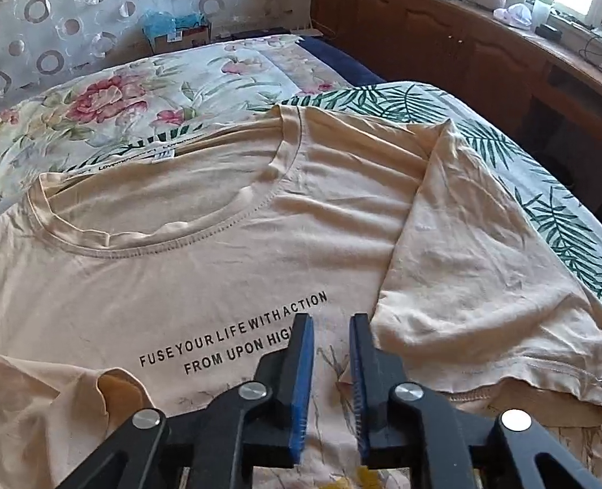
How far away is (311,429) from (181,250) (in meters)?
0.128

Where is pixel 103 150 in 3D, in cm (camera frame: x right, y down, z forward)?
(-47.1, -21.8, 71.0)

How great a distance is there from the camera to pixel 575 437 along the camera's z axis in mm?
130

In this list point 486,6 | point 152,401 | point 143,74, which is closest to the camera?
point 152,401

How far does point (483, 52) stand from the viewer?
3.393 feet

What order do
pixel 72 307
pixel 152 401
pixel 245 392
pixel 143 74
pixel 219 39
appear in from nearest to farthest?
pixel 245 392
pixel 152 401
pixel 72 307
pixel 143 74
pixel 219 39

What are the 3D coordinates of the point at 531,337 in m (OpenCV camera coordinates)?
(0.138, 0.057, 0.173)

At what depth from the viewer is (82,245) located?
0.203 m

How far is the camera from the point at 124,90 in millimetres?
899

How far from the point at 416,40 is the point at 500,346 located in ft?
4.962

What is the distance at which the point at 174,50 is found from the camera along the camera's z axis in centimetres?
141.0

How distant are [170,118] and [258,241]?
72.1 centimetres

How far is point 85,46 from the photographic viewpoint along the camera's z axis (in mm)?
1323

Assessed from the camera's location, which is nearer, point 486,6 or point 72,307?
point 72,307

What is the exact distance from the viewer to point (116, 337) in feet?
0.553

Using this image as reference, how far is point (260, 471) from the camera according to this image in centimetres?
13.2

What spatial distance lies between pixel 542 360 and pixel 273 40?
1.364 m

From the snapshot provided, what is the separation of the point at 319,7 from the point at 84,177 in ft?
6.645

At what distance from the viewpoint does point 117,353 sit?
0.163 metres

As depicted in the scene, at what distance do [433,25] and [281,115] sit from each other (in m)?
1.309

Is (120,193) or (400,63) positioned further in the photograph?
(400,63)

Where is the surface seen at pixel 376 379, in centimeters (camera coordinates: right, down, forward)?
(1.9, 3.5, 8.4)

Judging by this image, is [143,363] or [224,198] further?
[224,198]
